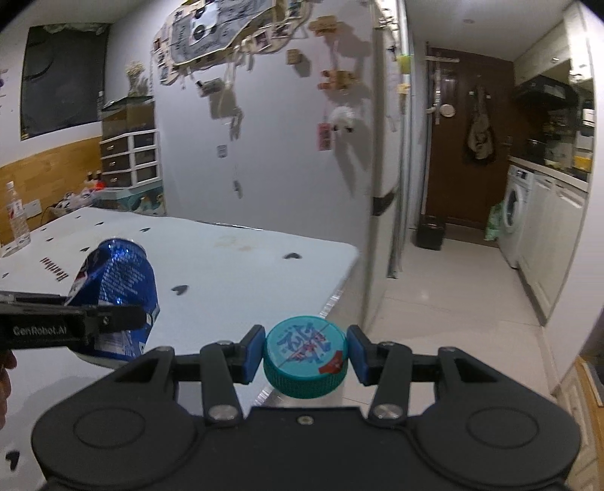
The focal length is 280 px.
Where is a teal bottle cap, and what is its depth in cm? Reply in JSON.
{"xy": [305, 351], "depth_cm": 12.0}
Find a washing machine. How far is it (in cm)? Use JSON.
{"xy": [513, 218], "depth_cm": 196.7}
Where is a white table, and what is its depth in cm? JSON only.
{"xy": [234, 272], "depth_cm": 43.6}
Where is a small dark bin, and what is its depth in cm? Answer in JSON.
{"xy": [430, 233], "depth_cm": 230.6}
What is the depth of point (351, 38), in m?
0.76
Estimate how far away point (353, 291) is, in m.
1.21
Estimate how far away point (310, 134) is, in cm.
98.4
